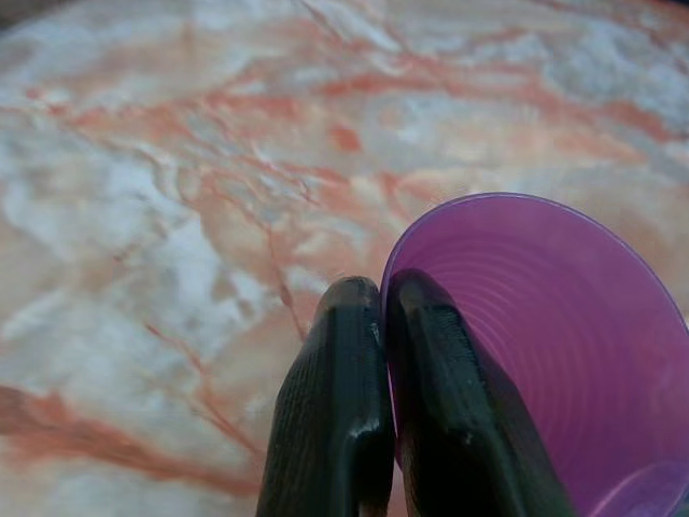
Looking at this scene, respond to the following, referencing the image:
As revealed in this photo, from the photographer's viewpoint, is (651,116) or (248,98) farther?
(651,116)

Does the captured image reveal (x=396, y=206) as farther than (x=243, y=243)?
Yes

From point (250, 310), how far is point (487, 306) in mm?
106

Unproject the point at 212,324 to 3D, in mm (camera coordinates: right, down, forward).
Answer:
(-58, 29, 189)

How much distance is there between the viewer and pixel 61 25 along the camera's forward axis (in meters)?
0.316

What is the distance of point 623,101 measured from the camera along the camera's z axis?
0.383 metres

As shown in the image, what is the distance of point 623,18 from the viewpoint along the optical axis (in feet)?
1.709

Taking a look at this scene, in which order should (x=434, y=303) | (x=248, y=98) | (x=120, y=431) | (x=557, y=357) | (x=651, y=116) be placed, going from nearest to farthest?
(x=434, y=303)
(x=557, y=357)
(x=120, y=431)
(x=248, y=98)
(x=651, y=116)

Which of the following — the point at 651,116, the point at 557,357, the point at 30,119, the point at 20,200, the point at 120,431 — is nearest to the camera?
the point at 557,357

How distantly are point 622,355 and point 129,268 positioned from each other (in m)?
0.193

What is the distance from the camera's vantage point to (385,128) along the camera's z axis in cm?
30.0

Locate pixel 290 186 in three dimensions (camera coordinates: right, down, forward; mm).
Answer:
(-33, -41, 250)

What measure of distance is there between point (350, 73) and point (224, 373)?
0.837 ft

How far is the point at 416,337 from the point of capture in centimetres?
6.9

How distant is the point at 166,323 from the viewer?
18.6cm

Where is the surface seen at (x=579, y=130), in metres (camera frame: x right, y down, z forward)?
(0.181, -0.099, 0.339)

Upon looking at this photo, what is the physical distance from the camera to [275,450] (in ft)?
0.201

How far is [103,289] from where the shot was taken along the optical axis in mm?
192

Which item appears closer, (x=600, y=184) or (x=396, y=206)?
(x=396, y=206)

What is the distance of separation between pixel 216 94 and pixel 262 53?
2.64 inches

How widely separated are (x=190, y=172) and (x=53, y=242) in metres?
0.076

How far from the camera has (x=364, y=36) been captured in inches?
15.05

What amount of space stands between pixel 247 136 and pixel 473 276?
19.0 centimetres
